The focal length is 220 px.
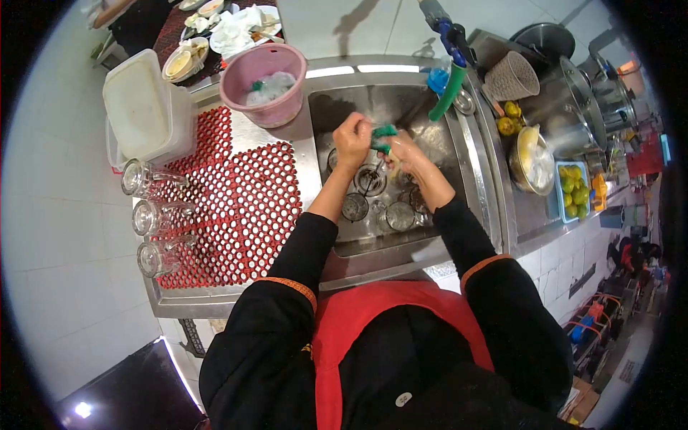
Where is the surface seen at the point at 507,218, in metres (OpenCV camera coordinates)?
(0.440, 0.007, 0.456)

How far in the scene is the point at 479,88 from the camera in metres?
0.450

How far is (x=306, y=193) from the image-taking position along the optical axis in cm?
46.8

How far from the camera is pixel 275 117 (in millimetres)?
393

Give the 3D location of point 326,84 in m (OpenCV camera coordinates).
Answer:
(-0.033, -0.324, 0.475)

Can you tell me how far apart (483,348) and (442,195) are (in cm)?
26.1

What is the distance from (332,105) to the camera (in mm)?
588

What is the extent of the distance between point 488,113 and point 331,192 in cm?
49.2

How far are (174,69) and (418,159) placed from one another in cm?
73.3

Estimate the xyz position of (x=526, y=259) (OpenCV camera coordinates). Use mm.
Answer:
(1558, 365, 1328)

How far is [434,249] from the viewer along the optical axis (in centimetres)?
48.0

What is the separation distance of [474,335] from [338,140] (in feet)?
1.214

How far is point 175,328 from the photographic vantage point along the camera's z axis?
4.063 feet

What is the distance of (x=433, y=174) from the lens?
36.1 centimetres

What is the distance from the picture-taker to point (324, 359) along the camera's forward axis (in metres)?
0.186

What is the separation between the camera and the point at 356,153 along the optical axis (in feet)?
1.263

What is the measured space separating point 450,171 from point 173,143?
0.685m

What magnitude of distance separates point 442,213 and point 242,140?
0.454 metres
